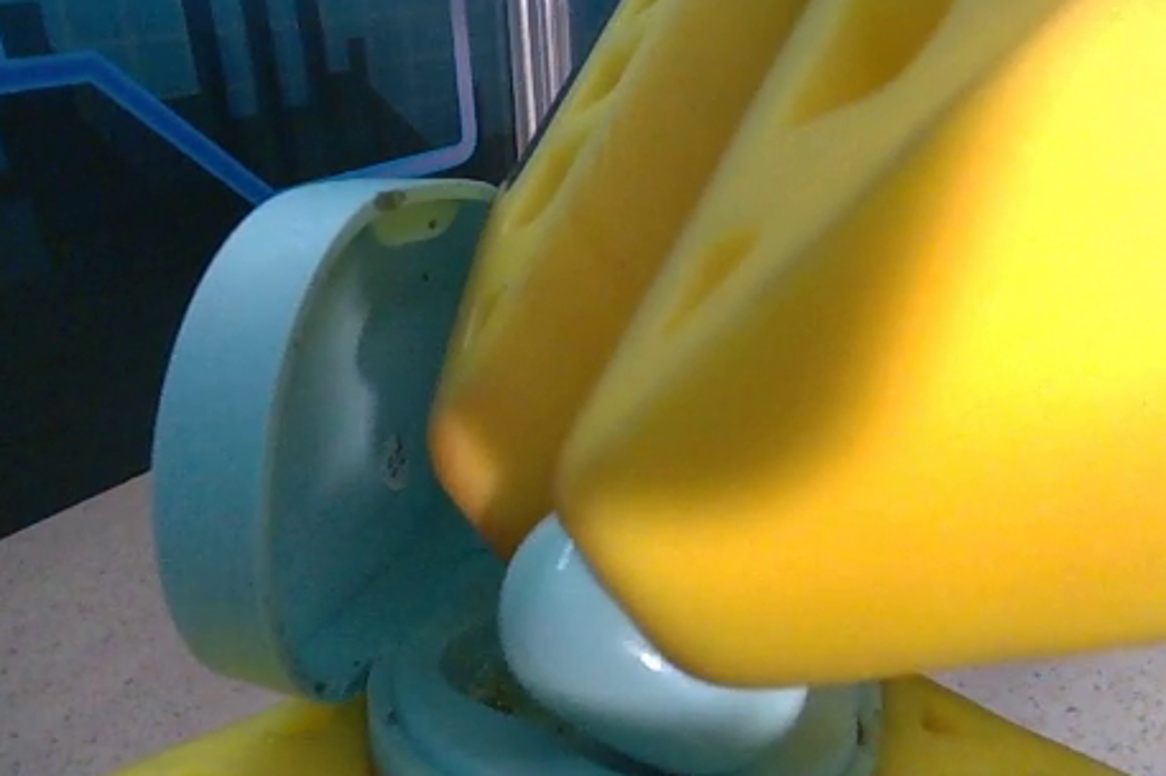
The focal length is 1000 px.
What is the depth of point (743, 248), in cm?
4.6
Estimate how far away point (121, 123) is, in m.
0.60
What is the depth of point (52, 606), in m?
0.51
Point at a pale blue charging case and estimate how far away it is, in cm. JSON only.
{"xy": [330, 578], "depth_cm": 7.4}
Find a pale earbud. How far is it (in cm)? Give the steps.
Position in the image: (577, 654)
Edges: (505, 582), (756, 754)
Apparent size = sqrt((756 - 505)^2 + (754 - 582)^2) = 304 px
True size: about 1.9 cm
Depth = focal length * true size / apparent size = 1000 * 1.9 / 304 = 6.2 cm
